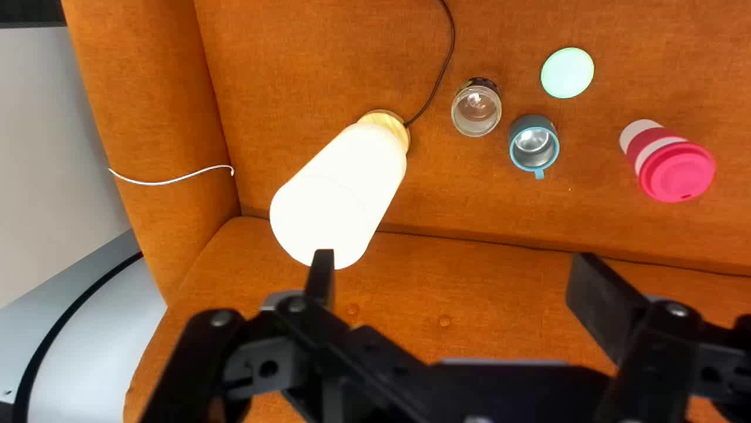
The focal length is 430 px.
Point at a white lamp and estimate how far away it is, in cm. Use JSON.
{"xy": [330, 204], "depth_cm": 57.6}
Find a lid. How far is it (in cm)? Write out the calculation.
Position in the image: (676, 175)
Opposite edges: (673, 143), (681, 201)
Size in pixels = √((681 - 673)² + (201 - 143)²) = 59 px
Physical size ≈ 8.3 cm
Depth = focal length × physical size / size in pixels = 430 × 8.3 / 59 = 60.5 cm
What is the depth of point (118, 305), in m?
1.286
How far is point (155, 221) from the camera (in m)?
1.010
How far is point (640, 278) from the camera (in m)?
0.880
